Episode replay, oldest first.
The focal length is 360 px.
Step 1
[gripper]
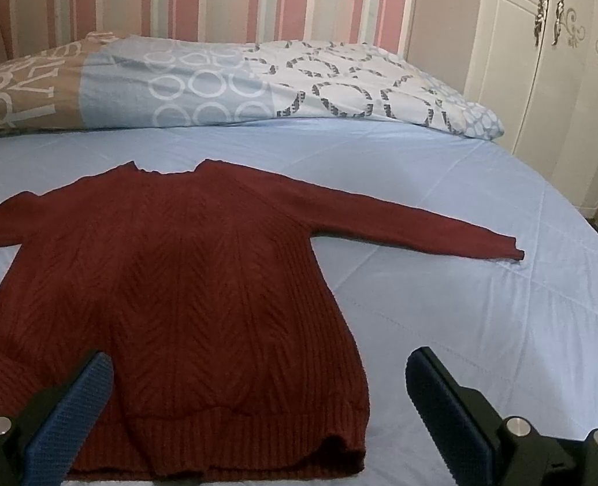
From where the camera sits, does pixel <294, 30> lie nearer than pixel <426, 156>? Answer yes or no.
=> No
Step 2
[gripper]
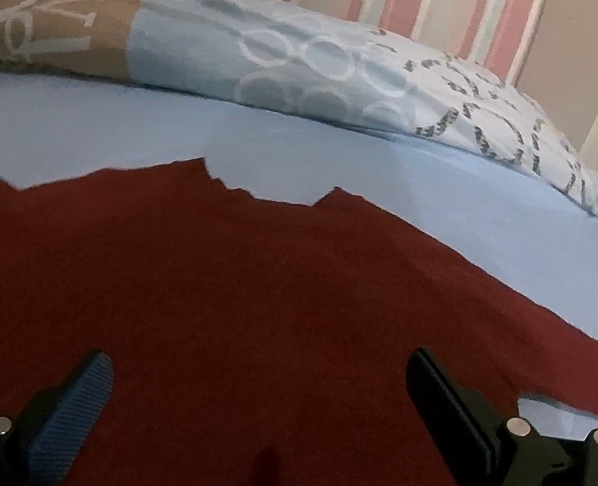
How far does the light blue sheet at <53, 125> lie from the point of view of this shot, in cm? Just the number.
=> 36.3
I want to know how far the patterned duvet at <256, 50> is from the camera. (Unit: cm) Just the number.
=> 50.4
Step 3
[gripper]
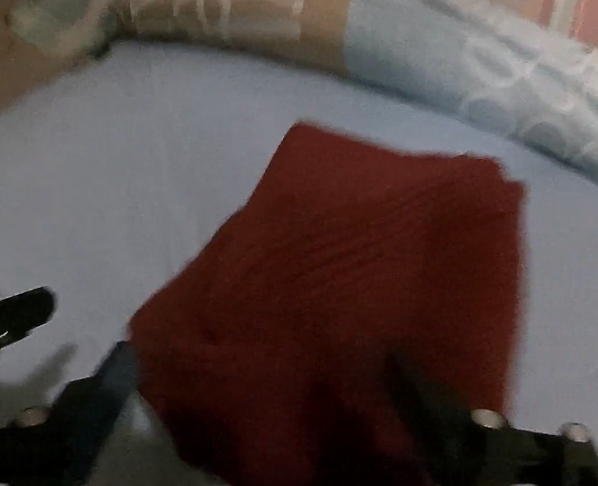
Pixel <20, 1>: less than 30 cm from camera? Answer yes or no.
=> No
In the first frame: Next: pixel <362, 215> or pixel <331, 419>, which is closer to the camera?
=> pixel <331, 419>
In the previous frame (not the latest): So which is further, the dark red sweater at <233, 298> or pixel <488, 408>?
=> dark red sweater at <233, 298>
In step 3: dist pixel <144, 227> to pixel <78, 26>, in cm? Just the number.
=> 77.2
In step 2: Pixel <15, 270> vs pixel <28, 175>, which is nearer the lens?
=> pixel <15, 270>
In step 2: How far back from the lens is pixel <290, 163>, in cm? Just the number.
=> 41.9
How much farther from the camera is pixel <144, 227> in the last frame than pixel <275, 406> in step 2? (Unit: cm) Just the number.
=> 11.5
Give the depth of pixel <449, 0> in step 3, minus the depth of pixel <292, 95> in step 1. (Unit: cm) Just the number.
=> -39.3
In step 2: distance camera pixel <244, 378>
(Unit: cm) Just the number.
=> 18.8
